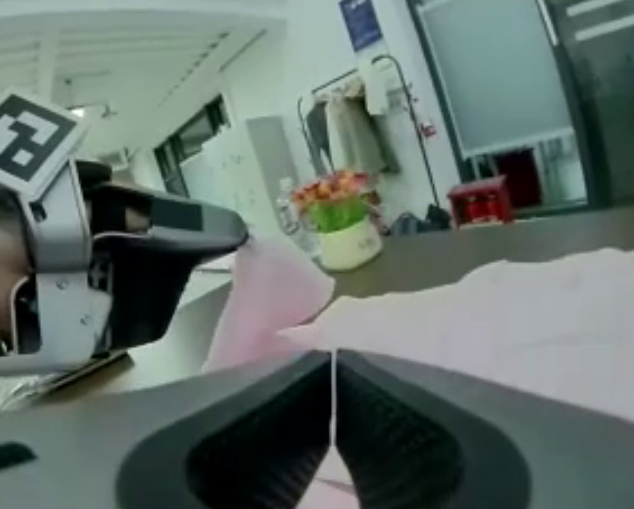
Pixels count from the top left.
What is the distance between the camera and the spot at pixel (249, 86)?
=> 131.7 in
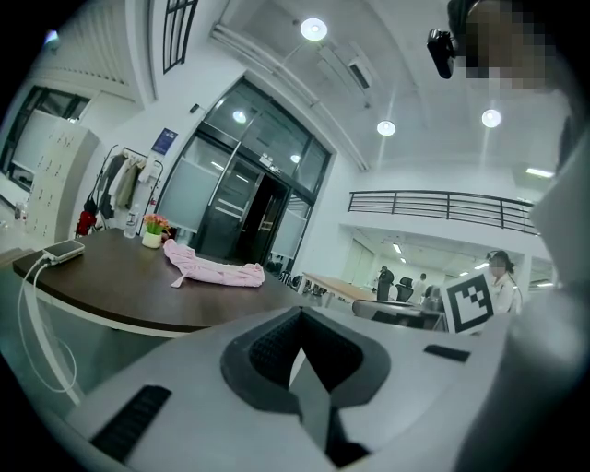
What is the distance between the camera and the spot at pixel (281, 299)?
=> 27.7 in
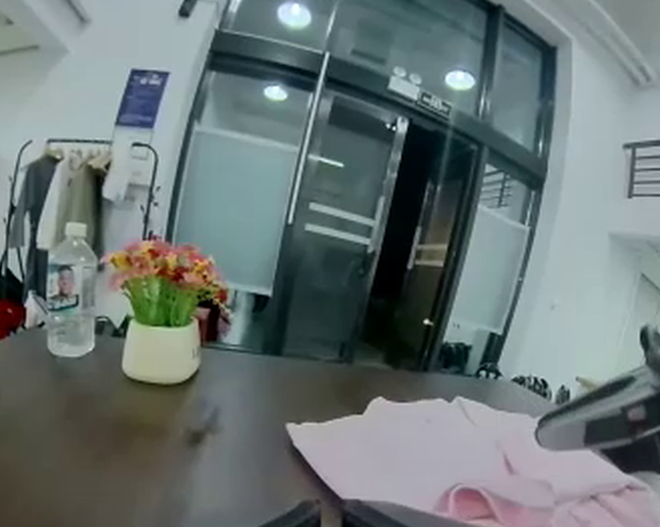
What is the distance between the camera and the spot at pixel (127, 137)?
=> 76.3 in
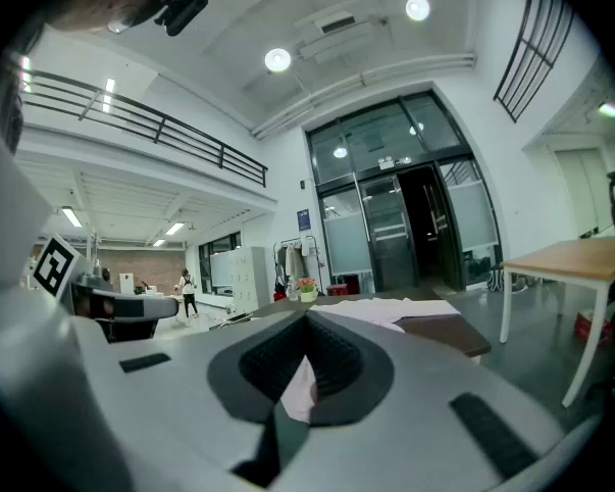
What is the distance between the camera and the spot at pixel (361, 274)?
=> 122.2 in
